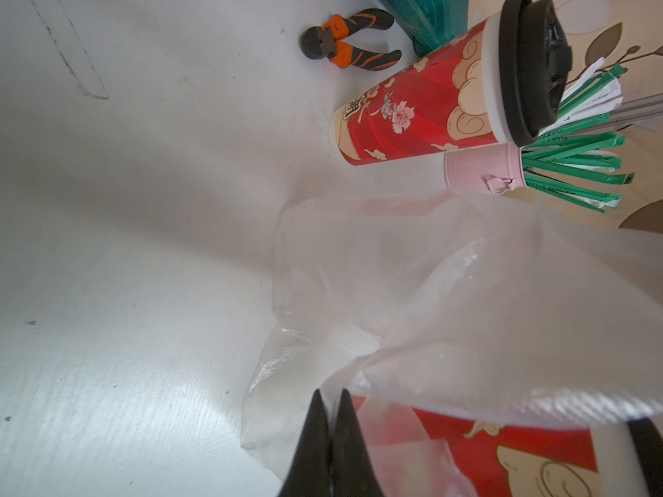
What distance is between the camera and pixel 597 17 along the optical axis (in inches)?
18.82

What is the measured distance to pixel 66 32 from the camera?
15.0 cm

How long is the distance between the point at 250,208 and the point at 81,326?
12.5cm

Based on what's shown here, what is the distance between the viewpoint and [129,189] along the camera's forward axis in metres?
0.17

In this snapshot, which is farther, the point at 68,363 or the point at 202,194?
the point at 202,194

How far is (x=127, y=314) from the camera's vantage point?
172mm

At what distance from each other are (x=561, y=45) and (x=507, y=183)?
0.27 meters

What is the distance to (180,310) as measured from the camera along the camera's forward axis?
19.3cm

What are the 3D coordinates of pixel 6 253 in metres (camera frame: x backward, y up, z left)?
(-0.137, -0.002, 0.161)

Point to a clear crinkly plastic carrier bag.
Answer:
(474, 301)

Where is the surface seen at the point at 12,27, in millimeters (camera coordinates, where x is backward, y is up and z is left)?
(-136, 102, 158)

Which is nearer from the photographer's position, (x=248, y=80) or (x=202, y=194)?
(x=202, y=194)

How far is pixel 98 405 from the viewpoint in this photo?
0.16 meters

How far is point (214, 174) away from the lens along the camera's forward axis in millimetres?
207

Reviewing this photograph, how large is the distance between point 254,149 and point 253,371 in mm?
174

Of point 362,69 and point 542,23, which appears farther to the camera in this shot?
point 362,69

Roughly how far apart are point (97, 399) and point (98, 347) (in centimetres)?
2.9

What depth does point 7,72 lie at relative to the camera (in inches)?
5.33
